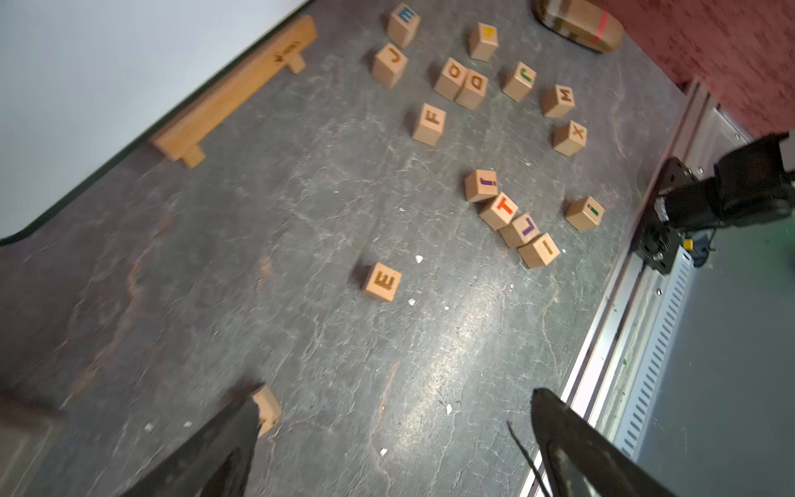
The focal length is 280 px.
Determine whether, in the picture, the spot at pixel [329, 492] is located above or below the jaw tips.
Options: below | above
below
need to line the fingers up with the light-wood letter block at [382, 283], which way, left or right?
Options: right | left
left
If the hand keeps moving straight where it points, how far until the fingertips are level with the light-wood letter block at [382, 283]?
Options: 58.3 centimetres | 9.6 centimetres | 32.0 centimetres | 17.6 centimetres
17.6 centimetres
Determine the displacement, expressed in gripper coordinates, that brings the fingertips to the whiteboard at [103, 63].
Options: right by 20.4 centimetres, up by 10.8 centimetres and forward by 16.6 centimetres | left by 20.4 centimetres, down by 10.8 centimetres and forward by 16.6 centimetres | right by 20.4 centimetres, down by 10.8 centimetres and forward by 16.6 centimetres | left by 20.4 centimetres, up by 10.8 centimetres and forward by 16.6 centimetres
left by 20.4 centimetres, up by 10.8 centimetres and forward by 16.6 centimetres
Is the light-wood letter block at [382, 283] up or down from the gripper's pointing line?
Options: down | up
down
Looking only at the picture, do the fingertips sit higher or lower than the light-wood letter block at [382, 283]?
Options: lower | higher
lower
